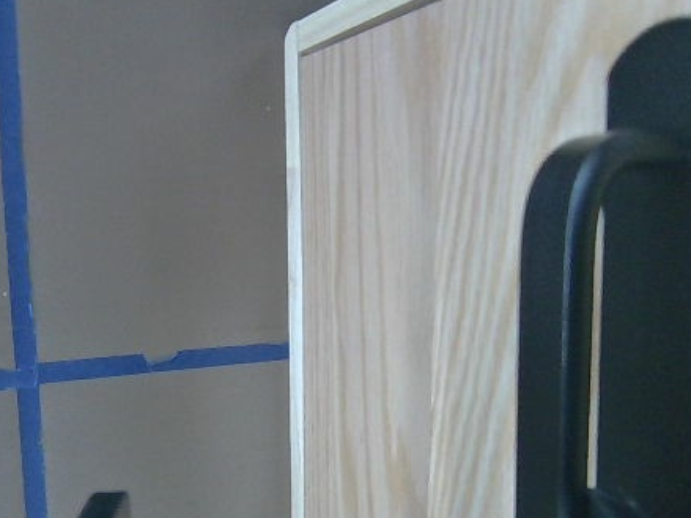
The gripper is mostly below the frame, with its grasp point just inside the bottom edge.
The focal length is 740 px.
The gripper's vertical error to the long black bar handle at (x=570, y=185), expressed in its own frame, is 6.9 cm up.
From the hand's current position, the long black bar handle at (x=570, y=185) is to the right.
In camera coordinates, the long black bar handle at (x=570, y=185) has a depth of 13.2 cm.
